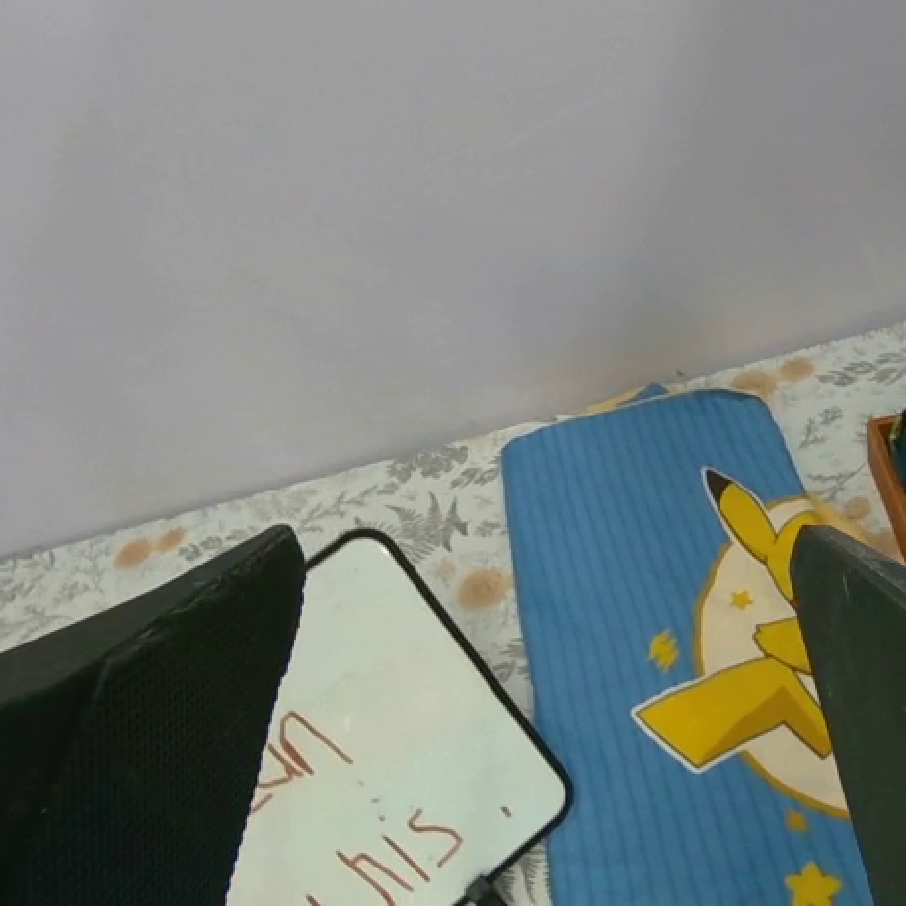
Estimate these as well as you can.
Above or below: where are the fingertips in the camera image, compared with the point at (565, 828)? above
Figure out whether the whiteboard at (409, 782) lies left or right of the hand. left
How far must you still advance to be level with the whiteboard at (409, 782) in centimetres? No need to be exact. 8
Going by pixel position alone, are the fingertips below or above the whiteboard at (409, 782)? above
